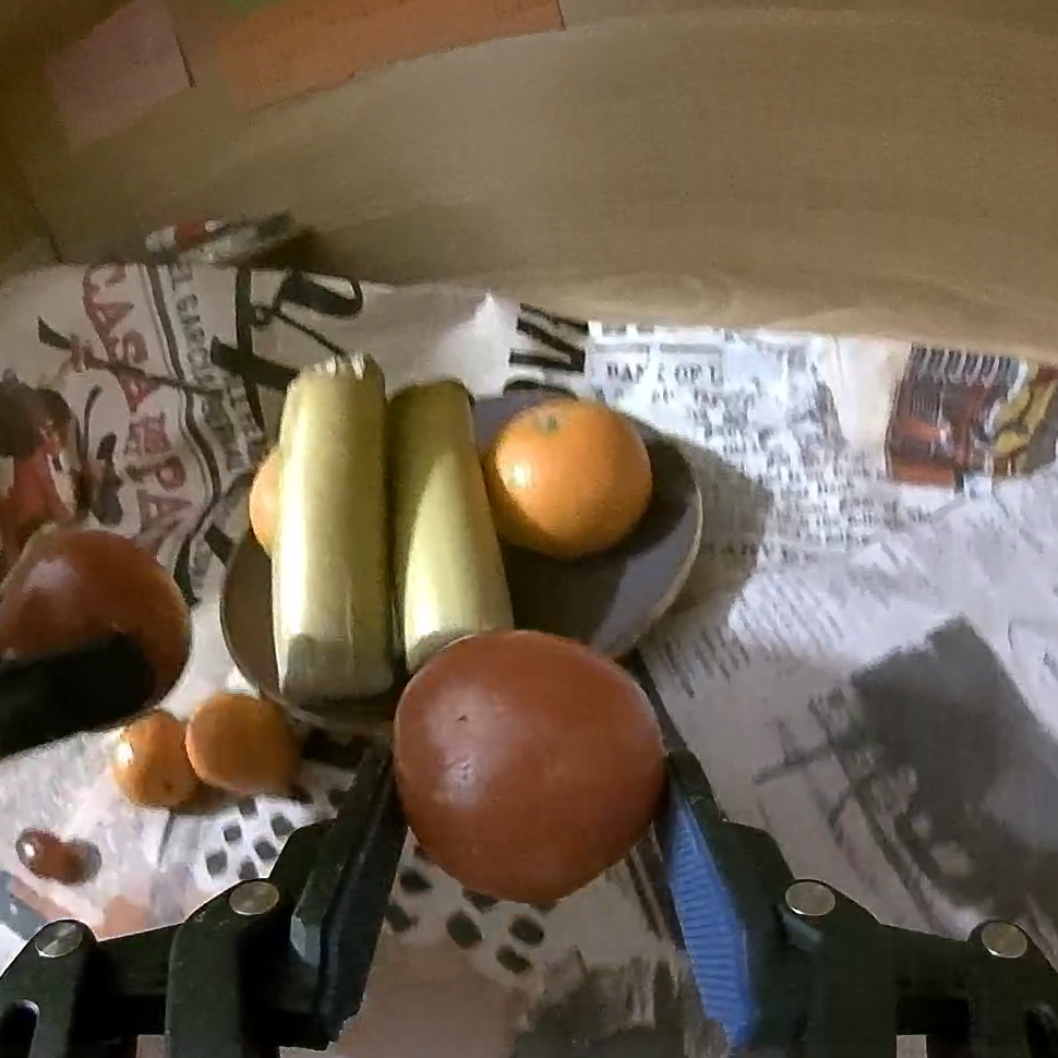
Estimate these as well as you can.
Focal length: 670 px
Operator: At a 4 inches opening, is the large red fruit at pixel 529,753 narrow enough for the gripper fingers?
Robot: yes
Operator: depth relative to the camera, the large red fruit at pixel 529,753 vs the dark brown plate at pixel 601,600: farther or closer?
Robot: closer
